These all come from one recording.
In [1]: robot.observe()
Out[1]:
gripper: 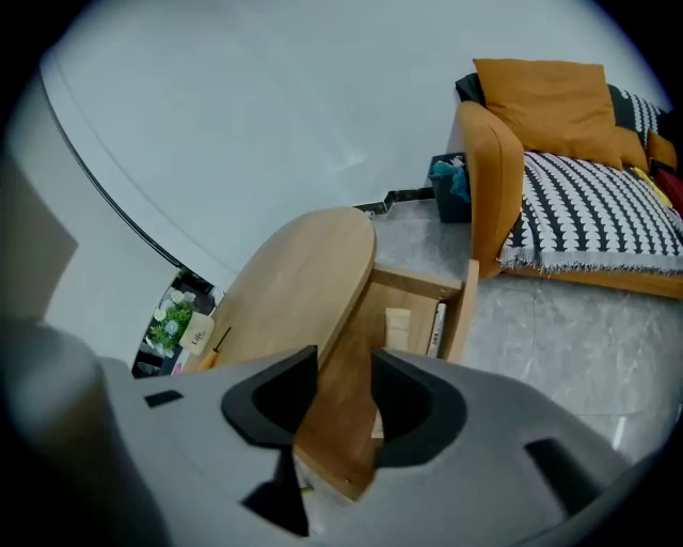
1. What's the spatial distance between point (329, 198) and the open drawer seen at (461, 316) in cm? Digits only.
101.1
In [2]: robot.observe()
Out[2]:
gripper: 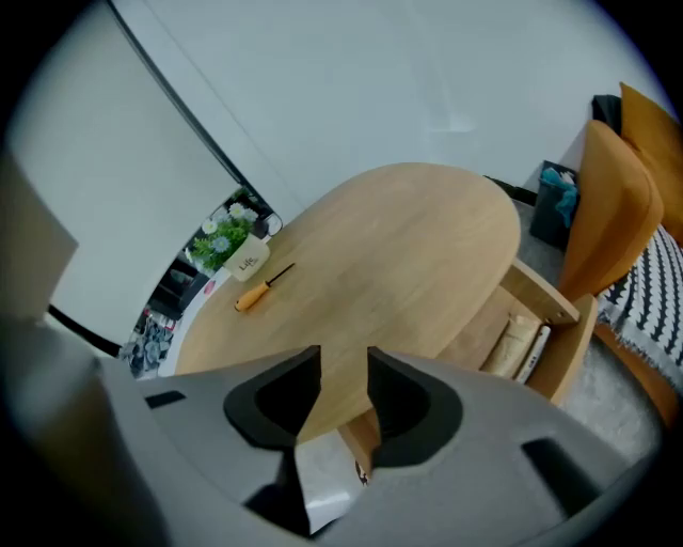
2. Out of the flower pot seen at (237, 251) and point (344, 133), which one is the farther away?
point (344, 133)
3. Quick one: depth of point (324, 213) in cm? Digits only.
41.8
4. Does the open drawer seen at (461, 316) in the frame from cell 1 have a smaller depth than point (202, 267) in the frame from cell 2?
yes
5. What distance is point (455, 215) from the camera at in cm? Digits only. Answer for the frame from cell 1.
72.0
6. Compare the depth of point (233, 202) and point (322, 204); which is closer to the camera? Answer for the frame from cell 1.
point (233, 202)
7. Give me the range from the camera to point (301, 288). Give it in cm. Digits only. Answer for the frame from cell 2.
28.0
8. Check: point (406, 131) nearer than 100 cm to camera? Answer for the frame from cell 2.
yes
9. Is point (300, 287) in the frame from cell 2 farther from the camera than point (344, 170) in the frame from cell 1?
no
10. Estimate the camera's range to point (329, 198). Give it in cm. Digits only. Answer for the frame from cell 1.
100.9
